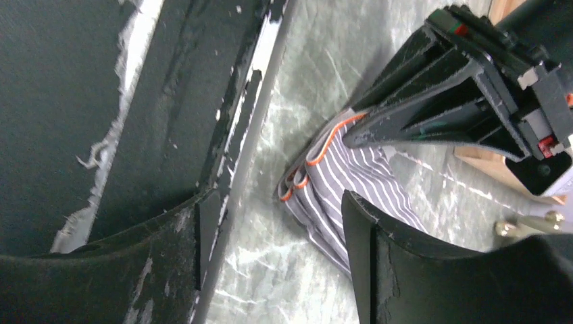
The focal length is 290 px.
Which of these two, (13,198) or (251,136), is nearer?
(13,198)

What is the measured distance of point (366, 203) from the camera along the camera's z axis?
0.122 metres

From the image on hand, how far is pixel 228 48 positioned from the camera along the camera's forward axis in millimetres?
147

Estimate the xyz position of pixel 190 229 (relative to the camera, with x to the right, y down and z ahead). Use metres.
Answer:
(-0.039, 0.026, 0.112)

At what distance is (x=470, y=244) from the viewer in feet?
1.361

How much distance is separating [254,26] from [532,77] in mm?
134

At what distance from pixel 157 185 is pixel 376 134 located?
0.129 meters

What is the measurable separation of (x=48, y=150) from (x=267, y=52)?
0.110 m

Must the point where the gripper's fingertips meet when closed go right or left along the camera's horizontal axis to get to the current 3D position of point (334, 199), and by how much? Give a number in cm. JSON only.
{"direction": "right", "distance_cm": 3.2}

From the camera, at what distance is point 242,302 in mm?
177

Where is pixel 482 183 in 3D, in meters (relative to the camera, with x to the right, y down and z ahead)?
(0.269, 0.032, 0.409)

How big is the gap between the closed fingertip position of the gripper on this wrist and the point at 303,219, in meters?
0.044

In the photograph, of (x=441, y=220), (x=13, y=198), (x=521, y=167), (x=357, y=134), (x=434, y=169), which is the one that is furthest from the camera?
(x=441, y=220)

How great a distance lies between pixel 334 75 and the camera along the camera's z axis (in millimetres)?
198

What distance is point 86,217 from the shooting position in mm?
117

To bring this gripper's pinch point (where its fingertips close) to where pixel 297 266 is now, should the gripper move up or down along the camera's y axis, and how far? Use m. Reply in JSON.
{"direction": "down", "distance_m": 0.054}

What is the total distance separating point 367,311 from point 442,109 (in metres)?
0.124

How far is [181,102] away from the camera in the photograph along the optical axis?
0.137m

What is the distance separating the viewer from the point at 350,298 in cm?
24.7

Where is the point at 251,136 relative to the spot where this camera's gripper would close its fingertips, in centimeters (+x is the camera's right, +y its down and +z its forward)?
(-1.7, -3.2, 1.5)

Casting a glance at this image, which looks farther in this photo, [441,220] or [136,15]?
[441,220]

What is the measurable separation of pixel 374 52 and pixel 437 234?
23.2cm

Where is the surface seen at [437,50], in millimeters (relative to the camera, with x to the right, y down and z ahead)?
(84, -63, 168)

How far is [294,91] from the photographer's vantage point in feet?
0.586

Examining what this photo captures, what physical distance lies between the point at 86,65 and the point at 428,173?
29.6cm

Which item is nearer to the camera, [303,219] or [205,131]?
[205,131]

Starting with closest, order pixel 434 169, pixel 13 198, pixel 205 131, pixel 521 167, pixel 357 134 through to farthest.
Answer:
pixel 13 198 < pixel 205 131 < pixel 357 134 < pixel 521 167 < pixel 434 169
